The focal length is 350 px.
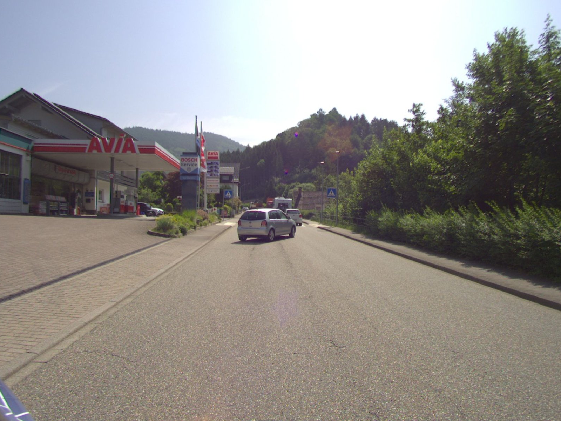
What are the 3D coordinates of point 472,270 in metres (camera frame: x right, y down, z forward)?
(4.49, 1.37, 8.33)

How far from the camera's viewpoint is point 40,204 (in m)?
22.6

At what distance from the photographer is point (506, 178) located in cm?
1375

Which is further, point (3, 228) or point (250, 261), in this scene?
point (3, 228)

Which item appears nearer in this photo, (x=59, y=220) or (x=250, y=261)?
(x=250, y=261)

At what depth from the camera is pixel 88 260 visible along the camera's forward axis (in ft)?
26.8

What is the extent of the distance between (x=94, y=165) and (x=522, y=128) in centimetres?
2925

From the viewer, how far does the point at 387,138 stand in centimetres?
2416

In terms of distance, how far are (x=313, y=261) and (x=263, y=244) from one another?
4.65 m

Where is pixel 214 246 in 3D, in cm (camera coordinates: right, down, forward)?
(-243, 129, 1270)

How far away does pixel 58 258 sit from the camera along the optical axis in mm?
7980

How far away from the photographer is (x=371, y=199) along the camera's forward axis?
2446 centimetres

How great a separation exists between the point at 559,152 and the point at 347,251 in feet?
21.1

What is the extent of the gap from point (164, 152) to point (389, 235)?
1626 centimetres

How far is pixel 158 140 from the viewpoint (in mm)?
23265

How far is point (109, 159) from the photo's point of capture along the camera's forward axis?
1029 inches

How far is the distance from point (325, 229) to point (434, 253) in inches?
490

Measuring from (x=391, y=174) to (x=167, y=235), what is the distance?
14.3 meters

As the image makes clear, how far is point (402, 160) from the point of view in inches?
801

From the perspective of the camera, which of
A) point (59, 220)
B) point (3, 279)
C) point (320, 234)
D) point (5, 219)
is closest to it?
point (3, 279)

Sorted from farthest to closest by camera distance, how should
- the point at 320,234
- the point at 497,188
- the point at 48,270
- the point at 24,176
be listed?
the point at 24,176 → the point at 320,234 → the point at 497,188 → the point at 48,270

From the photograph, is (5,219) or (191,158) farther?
(191,158)

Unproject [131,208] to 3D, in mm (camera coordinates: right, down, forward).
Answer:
(-11536, -173, 26803)
